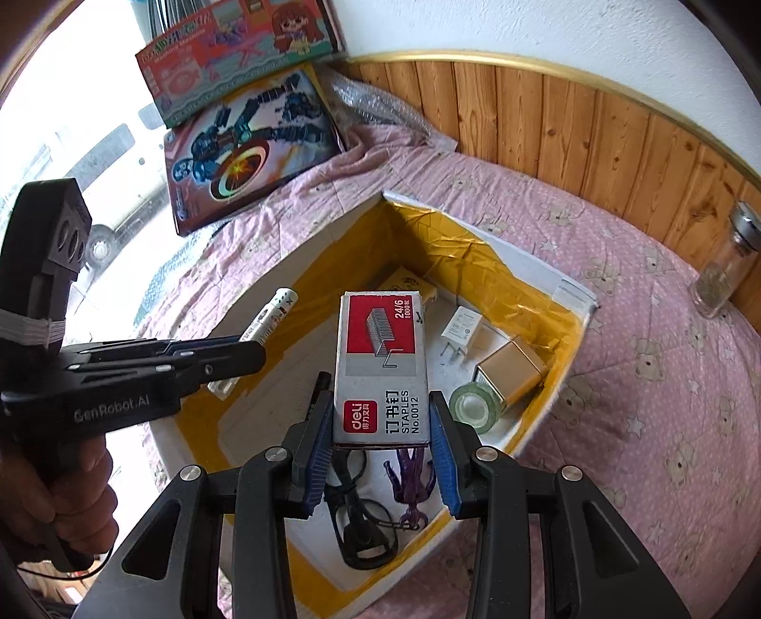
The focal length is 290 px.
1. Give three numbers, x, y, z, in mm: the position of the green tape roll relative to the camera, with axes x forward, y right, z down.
(241, 82, 72)
